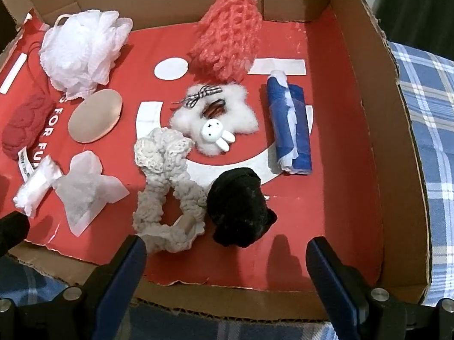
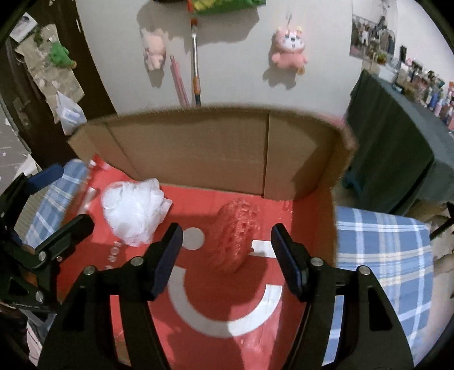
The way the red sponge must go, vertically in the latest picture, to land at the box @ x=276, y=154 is up.
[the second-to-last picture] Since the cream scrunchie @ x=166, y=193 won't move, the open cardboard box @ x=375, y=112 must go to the left in the image to meet it.
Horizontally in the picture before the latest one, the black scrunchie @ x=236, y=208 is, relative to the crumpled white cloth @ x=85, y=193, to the right.
